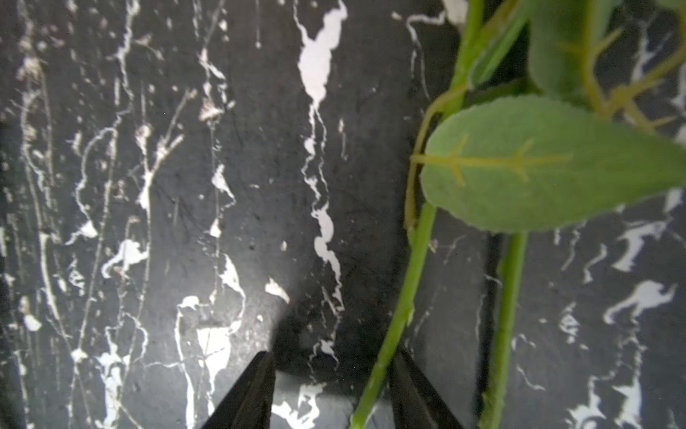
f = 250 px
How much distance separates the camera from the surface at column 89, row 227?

91 mm

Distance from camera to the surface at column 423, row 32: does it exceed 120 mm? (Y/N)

N

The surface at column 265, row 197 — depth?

88 mm

